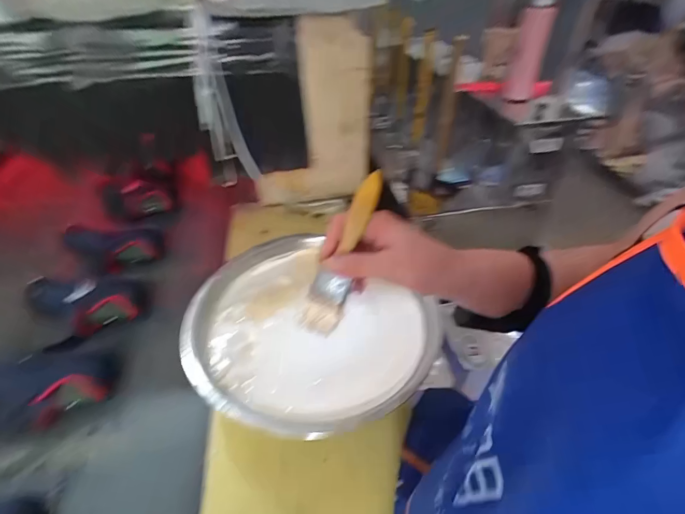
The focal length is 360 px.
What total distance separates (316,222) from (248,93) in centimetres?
29.9

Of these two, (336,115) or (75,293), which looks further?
(336,115)

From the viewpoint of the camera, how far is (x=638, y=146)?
7.236 ft

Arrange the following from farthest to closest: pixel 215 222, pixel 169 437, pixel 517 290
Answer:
pixel 215 222
pixel 169 437
pixel 517 290

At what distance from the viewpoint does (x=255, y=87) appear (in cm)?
71.1

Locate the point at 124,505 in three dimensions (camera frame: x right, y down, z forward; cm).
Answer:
(-27.3, 31.1, 45.5)

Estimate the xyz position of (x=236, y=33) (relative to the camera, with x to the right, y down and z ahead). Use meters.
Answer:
(-0.206, -0.433, 0.706)

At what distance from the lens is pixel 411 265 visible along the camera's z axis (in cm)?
33.3

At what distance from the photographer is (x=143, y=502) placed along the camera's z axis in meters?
0.465

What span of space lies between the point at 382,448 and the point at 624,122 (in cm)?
247.6

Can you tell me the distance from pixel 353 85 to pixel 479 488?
0.830 meters

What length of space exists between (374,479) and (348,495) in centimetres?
3.5

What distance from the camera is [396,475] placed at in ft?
1.371

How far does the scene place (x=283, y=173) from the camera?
822 mm

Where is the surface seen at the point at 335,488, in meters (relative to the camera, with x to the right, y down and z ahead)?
(-0.008, 0.264, 0.415)

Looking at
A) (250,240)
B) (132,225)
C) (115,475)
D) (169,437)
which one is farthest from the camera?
(132,225)

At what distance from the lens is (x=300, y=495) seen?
409mm

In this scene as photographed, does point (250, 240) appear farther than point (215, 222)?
No

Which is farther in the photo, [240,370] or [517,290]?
[240,370]

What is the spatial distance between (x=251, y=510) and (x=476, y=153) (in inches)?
40.88

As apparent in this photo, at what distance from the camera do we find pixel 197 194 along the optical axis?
1147mm

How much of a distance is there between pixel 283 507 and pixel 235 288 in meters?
0.295

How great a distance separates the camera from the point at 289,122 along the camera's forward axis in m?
0.759
